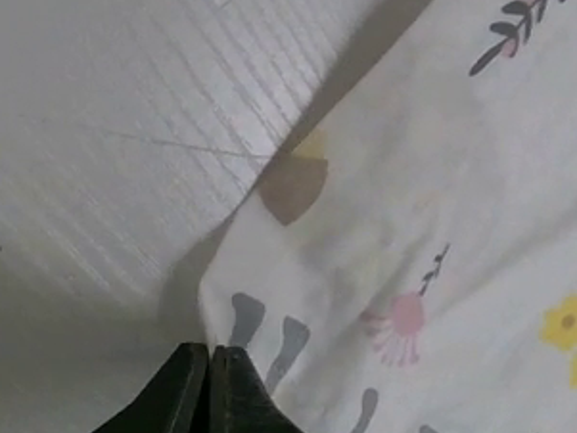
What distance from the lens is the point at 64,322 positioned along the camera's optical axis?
136mm

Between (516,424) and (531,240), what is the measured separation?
0.046m

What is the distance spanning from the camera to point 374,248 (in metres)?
0.157

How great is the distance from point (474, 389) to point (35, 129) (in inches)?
4.45

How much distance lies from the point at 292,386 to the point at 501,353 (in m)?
0.053

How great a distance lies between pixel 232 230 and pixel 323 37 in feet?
0.134

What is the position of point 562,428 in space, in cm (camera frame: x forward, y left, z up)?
(18.8, -6.8, -5.3)

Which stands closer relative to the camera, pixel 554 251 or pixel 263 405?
pixel 263 405

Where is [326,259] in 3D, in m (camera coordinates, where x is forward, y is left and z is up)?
(0.154, -0.008, -0.009)

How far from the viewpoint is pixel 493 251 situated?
16.8cm

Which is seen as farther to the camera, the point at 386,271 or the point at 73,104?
the point at 386,271

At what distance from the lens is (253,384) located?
117 millimetres

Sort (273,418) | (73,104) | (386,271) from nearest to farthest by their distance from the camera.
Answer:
(273,418), (73,104), (386,271)

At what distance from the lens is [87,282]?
0.448ft

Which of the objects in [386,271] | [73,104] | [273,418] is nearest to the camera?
[273,418]

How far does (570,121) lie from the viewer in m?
0.170

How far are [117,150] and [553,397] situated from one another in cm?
12.2

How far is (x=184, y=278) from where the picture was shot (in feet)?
0.473

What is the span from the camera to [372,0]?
15.0cm

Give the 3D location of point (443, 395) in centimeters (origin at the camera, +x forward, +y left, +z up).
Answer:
(17.1, -3.5, -4.1)

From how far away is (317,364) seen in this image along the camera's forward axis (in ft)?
0.514
